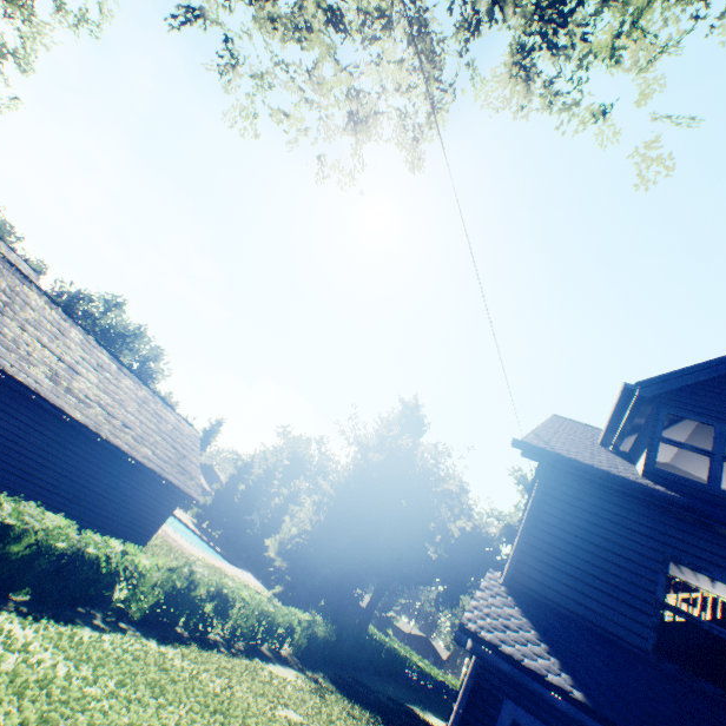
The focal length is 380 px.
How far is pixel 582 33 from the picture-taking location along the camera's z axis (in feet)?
19.6

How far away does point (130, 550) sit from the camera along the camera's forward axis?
1089 cm

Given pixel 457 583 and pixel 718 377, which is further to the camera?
pixel 457 583

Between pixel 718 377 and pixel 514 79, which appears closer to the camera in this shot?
pixel 514 79

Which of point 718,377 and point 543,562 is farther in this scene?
point 718,377

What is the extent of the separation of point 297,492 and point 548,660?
49436 millimetres

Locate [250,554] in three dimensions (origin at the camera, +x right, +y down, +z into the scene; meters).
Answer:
(-15.03, 25.70, 50.21)

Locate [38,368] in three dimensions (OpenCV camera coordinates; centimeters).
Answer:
(-890, 17, 1040)

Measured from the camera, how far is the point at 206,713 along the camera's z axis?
7.36 meters

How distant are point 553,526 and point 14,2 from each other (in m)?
22.2

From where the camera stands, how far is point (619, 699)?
4485 millimetres

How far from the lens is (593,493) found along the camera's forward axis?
6868mm

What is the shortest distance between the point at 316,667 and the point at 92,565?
1674 cm

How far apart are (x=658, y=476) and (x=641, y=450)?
2.72 feet

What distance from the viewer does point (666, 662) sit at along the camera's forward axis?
522 cm

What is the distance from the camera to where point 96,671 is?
700cm

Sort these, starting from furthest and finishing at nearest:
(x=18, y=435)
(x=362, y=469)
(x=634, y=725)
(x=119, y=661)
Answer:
(x=362, y=469)
(x=18, y=435)
(x=119, y=661)
(x=634, y=725)

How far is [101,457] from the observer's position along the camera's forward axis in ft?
39.7

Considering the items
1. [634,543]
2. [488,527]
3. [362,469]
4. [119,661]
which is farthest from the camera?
[488,527]

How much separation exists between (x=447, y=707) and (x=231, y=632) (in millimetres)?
35401

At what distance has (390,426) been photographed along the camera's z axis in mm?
41466

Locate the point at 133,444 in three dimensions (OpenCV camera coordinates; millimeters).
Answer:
(-7861, 2837, 12957)

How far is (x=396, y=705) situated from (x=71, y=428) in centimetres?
2564
